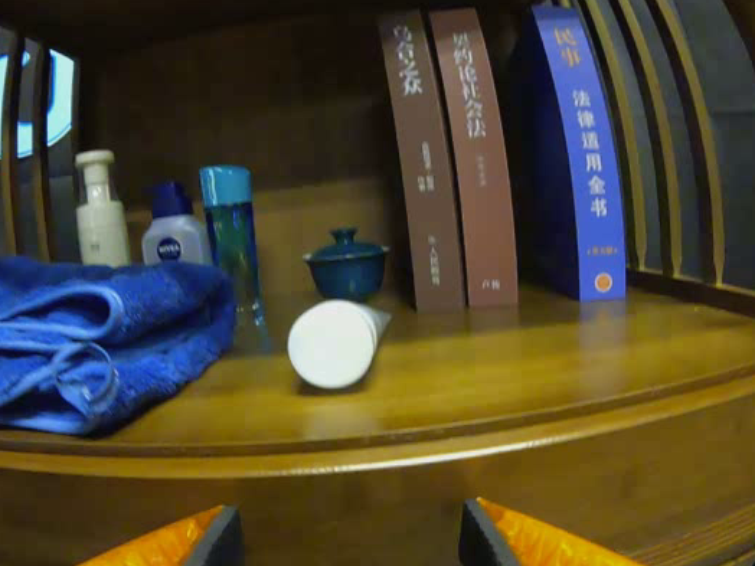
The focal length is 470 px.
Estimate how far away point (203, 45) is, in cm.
43.6
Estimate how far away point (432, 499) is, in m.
0.137
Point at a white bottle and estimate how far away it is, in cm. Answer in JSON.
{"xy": [101, 208], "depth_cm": 35.9}
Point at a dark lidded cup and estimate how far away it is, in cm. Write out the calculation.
Pixel: (346, 268)
Edge pixels: (306, 260), (384, 268)
Size in pixels = sqrt((384 - 306)^2 + (268 - 260)^2) = 78 px
Real size: about 6.4 cm
Depth = focal length * real size / size in pixels = 470 * 6.4 / 78 = 38.6 cm
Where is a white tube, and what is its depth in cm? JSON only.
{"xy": [337, 344], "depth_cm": 20.0}
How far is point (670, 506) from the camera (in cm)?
13.8
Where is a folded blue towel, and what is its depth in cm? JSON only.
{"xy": [55, 339], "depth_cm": 18.2}
